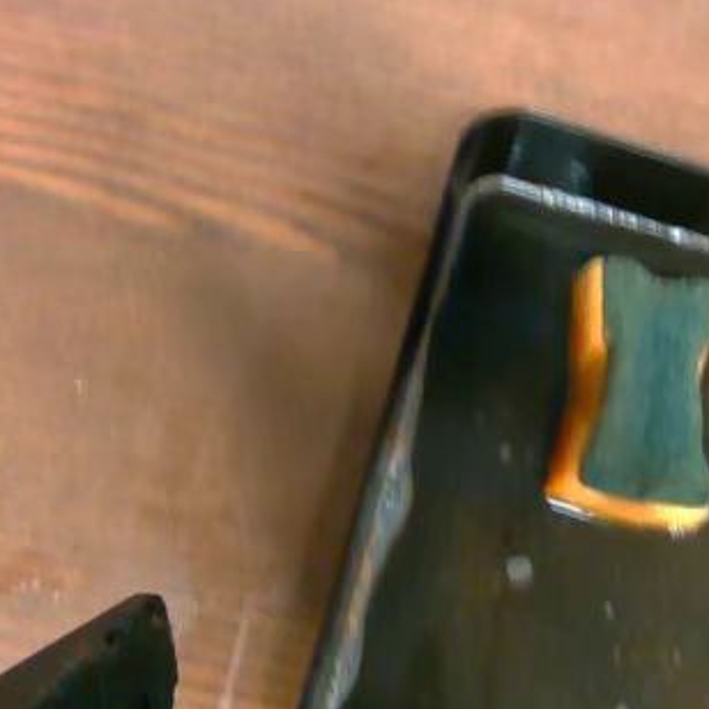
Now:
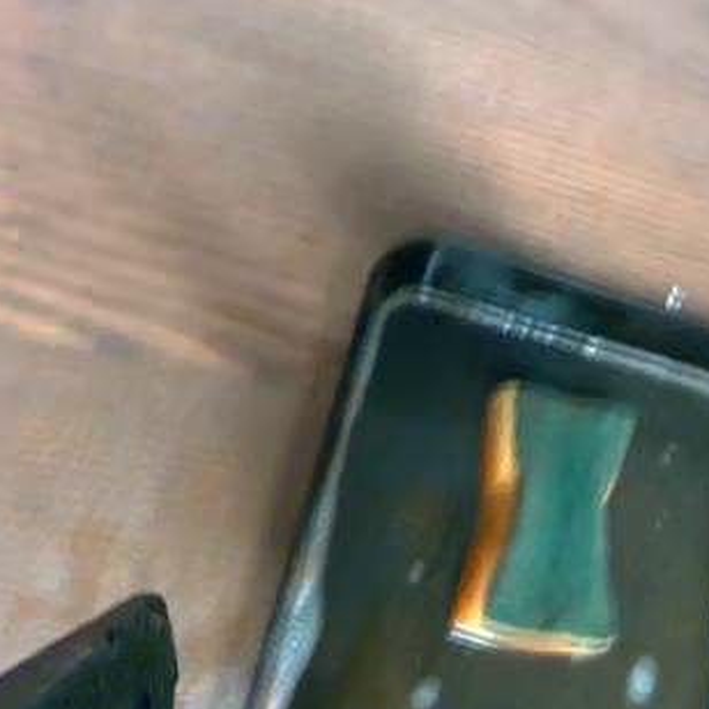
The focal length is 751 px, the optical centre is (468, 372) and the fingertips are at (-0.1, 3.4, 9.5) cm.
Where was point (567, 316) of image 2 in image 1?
[650, 207]
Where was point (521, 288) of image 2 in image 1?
[604, 178]
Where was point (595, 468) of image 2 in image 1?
[687, 337]
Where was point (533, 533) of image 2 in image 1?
[626, 399]
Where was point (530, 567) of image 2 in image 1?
[624, 432]
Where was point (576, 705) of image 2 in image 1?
[674, 577]
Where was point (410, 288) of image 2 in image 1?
[492, 178]
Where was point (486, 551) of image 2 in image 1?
[579, 419]
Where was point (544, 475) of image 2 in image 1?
[635, 342]
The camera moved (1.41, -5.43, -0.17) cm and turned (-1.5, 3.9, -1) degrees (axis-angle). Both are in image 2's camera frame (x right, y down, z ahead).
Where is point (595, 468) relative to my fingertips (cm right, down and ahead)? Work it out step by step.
In image 1: (687, 337)
Lens distortion: small
Without the rotation = (687, 337) rotated by (1.5, -3.9, 1) degrees = (634, 321)
Shift in y = 321 − 468 = -147 px
Pixels from centre = 321 − 372 = -51 px
Depth = (focal length × move down − pixels from centre × move ahead) / shift = (751 × (-5.43) − (-51) × (-0.17)) / (-147) = (-4077.93 − 8.67) / (-147) = -4086.6 / (-147) = 27.8 cm
Right of the camera = (x − centre x) × depth / focal length = (595 − 468) × 27.8 / 751 = 4.7 cm
Down from the camera = (y − centre y) × depth / focal length = (468 − 372) × 27.8 / 751 = 3.6 cm
Offset = (right, down, depth) − fingertips = (4.7, 3.6, 27.8) − (-0.1, 3.4, 9.5) = (4.8, 0.2, 18.3) cm
Would the fingertips close on that exact spot? no
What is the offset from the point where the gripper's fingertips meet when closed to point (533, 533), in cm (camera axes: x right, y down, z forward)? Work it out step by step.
In image 1: (626, 399)
Lens distortion: small
Without the rotation = (626, 399) rotated by (1.5, -3.9, 1) degrees = (573, 381)
Shift in y = 381 − 533 = -152 px
Pixels from centre = 381 − 372 = 9 px
Depth = (focal length × move down − pixels from centre × move ahead) / shift = (751 × (-5.43) − 9 × (-0.17)) / (-152) = (-4077.93 − (-1.53)) / (-152) = -4076.4 / (-152) = 26.8 cm
Right of the camera = (x − centre x) × depth / focal length = (533 − 468) × 26.8 / 751 = 2.3 cm
Down from the camera = (y − centre y) × depth / focal length = (533 − 372) × 26.8 / 751 = 5.7 cm
Offset = (right, down, depth) − fingertips = (2.3, 5.7, 26.8) − (-0.1, 3.4, 9.5) = (2.4, 2.3, 17.3) cm
Would the fingertips close on that exact spot? no
